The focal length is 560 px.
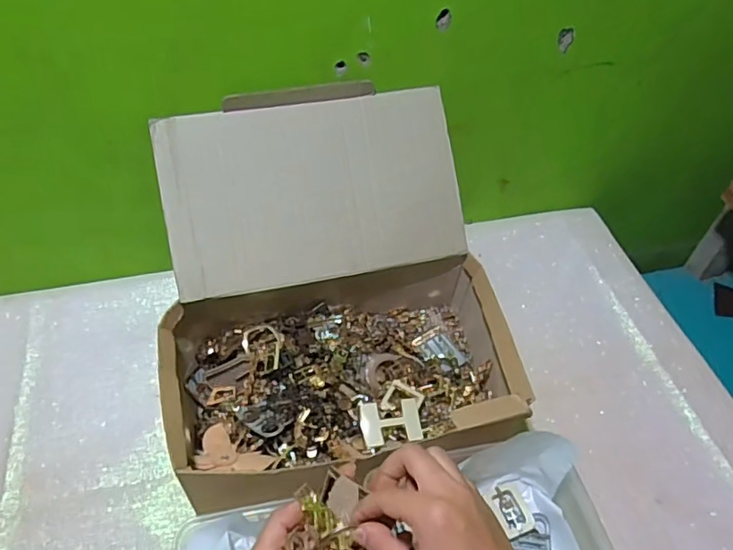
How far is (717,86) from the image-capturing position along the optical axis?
2.549 feet

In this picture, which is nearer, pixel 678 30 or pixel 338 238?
pixel 338 238

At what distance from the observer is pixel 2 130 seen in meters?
0.561

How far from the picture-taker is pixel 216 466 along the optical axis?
0.528m

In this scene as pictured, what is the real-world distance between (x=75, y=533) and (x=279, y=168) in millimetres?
407

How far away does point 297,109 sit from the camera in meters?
0.613

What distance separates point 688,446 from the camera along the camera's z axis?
2.003 feet

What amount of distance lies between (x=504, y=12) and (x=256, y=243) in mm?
373

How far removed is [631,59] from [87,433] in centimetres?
75.8

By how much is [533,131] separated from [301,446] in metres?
0.468

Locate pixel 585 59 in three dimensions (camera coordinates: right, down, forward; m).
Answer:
(0.255, -0.251, 0.654)

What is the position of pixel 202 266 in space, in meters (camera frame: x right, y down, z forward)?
(-0.169, -0.009, 0.576)

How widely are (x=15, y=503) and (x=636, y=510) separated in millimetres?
610

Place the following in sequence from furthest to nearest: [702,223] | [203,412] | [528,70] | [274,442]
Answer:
[702,223]
[528,70]
[203,412]
[274,442]

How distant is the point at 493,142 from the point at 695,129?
0.353 m

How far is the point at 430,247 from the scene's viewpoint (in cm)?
63.1

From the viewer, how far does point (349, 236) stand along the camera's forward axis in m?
0.615

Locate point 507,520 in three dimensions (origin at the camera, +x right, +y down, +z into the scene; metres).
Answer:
(0.136, 0.236, 0.540)

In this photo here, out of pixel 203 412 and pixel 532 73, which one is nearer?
pixel 203 412

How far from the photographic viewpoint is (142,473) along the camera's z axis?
566 millimetres

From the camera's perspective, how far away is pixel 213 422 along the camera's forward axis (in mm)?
587

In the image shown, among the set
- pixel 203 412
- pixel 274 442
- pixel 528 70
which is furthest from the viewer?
pixel 528 70

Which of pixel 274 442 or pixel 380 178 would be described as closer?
pixel 274 442
